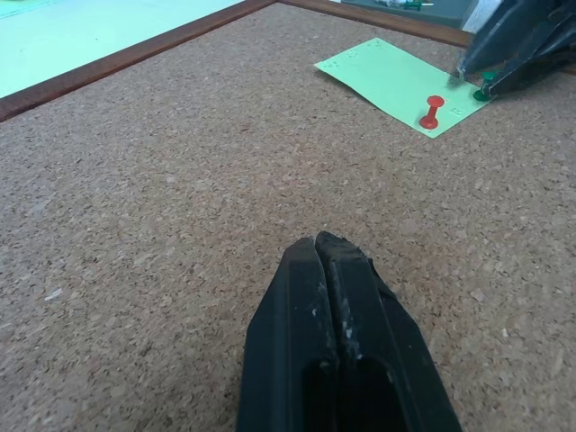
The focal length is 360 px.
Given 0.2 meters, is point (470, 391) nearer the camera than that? yes
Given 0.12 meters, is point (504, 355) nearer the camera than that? yes
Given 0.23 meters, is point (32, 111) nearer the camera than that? yes
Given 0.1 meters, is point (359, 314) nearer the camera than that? yes
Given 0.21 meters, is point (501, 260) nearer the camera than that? yes
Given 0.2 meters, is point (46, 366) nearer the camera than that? yes
